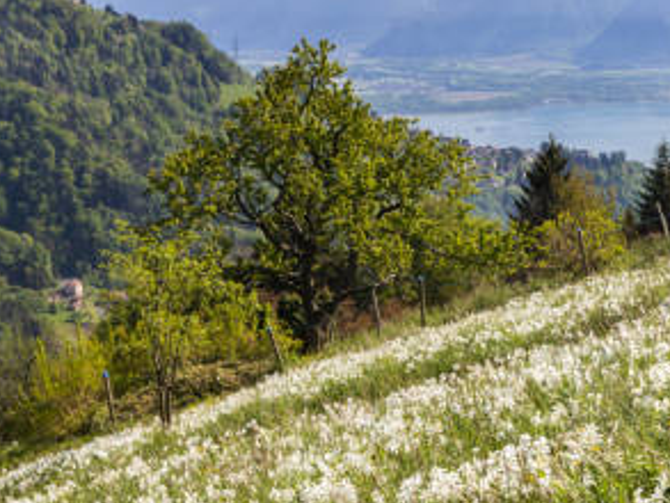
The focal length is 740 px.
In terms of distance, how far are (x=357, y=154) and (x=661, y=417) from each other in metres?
27.7

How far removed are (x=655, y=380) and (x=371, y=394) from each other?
23.8 feet

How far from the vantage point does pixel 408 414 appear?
7.46m

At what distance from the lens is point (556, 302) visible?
47.9 feet

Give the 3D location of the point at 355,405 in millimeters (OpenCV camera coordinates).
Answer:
(295, 2024, 9756)

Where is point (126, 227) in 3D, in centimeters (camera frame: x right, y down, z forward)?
(-668, -76, 2646)

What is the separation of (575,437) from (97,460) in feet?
38.0

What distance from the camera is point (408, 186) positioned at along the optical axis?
3188 cm

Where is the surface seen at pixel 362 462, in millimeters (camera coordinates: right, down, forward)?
(224, 1635, 5730)

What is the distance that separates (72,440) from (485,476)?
1233 inches

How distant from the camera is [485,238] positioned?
32408mm

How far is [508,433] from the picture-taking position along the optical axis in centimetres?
542

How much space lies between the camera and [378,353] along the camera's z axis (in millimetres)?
16087

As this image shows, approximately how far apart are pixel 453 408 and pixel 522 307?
10.4 metres

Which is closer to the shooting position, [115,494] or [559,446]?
[559,446]

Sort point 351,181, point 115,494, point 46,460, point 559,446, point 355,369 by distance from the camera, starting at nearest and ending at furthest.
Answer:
point 559,446
point 115,494
point 355,369
point 46,460
point 351,181

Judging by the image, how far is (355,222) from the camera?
101 feet

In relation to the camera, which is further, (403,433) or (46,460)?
(46,460)

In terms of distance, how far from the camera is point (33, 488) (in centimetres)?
1407

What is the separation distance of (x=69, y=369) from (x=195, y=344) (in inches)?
675

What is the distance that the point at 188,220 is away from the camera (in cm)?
3146

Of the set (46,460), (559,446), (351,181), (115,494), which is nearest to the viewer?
(559,446)

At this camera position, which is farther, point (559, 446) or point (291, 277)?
point (291, 277)
